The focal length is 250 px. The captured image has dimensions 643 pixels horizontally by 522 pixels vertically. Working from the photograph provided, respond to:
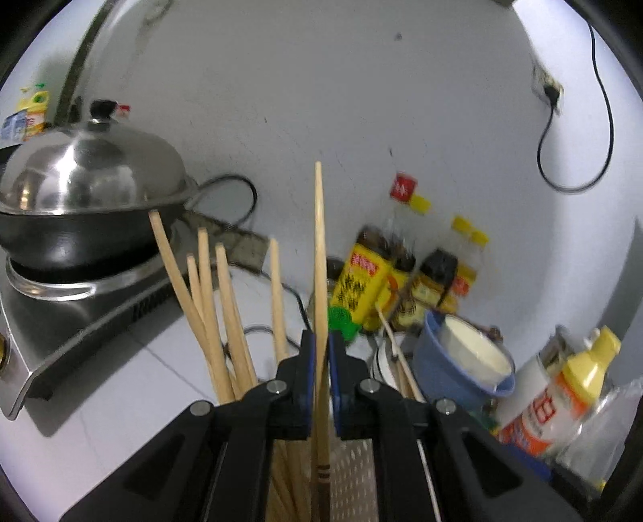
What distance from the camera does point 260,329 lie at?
34.4 cm

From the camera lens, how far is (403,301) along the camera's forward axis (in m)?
0.389

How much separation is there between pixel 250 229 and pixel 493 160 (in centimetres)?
48.0

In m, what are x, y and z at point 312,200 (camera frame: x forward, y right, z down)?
(0.421, -0.011, -0.128)

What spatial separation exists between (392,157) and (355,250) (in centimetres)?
18.8

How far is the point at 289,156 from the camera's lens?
39.8 cm

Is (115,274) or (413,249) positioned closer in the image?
(115,274)

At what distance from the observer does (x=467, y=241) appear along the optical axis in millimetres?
361

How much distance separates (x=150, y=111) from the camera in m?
0.389

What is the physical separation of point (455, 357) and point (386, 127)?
361mm

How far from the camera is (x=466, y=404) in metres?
0.214

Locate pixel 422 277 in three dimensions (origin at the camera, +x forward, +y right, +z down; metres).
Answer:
(0.363, 0.164, 0.005)

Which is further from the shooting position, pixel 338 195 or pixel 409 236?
pixel 338 195

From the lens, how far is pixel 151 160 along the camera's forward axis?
196 mm

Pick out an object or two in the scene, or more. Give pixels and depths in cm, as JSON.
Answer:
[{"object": "long pale wooden chopstick", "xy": [319, 257], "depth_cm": 14.8}]

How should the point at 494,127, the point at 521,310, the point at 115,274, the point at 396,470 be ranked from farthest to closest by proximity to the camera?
the point at 521,310 → the point at 494,127 → the point at 115,274 → the point at 396,470

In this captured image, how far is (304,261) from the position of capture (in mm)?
465

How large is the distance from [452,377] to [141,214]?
0.347 meters
